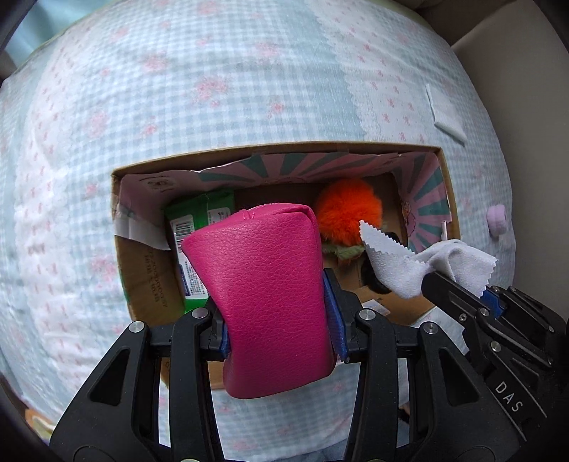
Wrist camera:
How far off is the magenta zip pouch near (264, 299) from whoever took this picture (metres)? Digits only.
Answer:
0.084
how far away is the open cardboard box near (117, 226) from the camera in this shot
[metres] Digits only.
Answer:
0.117
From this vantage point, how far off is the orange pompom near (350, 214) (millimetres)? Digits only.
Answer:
203
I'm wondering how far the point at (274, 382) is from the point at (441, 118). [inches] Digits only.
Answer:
18.5
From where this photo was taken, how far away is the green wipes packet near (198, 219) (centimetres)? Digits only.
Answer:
18.7
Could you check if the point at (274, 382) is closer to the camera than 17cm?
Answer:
yep
